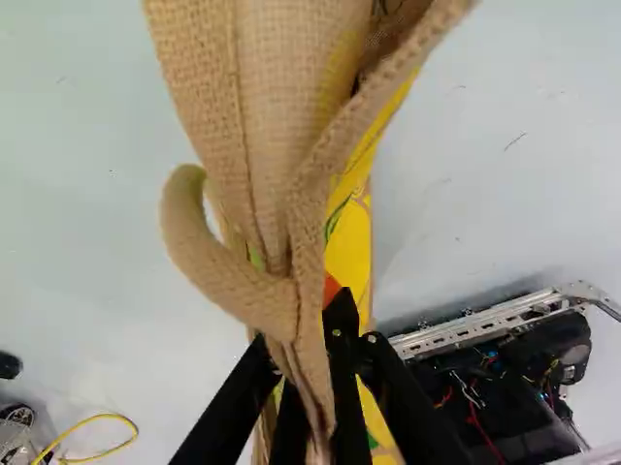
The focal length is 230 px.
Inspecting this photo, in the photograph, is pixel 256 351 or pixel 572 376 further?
pixel 572 376

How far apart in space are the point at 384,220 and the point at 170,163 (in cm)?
39.4

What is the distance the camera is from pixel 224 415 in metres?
0.088

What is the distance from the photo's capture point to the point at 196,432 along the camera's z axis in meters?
0.083

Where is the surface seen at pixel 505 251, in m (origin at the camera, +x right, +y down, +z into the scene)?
(0.396, 0.020, 0.489)

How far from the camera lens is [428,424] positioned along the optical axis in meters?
0.085

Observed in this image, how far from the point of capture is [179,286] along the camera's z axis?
50.0cm

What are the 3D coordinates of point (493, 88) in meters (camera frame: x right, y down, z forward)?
(0.274, -0.242, 0.357)

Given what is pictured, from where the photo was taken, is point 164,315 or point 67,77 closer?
point 67,77

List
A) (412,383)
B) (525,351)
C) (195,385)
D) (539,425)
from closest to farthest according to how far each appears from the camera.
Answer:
(412,383) → (539,425) → (525,351) → (195,385)

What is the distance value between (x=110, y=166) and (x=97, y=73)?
0.447 feet

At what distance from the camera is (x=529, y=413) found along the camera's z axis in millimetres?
393

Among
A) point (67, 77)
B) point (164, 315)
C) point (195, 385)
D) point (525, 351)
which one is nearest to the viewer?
point (67, 77)

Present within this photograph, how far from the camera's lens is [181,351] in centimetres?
59.1

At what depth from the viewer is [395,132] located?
0.379 metres

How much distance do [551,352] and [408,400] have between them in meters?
0.535

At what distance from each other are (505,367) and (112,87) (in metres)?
0.851

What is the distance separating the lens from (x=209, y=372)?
632 millimetres

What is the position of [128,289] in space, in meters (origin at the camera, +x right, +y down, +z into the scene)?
(-0.415, 0.103, 0.497)

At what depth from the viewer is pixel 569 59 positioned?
1.118 ft

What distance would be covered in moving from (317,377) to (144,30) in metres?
0.473

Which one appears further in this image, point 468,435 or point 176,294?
point 176,294

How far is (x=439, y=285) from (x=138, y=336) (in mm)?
731
